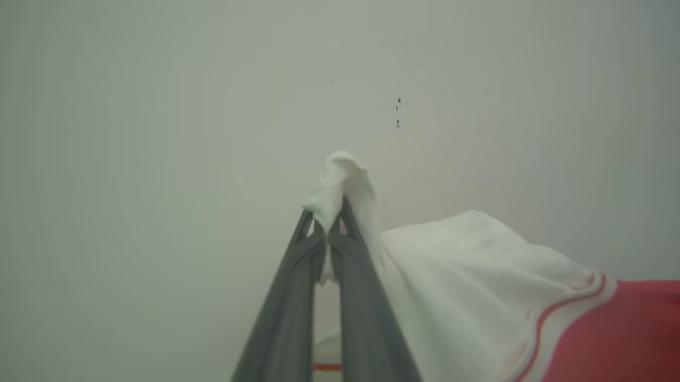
1. So how far away from us is the spot at pixel 231,16 in this picture?
38.0 cm
2. The spot at pixel 180,247 or the spot at pixel 175,41, farther from camera?
the spot at pixel 180,247
3. So how far away from us is the spot at pixel 224,48 in this picture?
38.2 cm
4. I'm wondering how far the spot at pixel 106,222 is from the spot at pixel 175,41.
29.2 cm
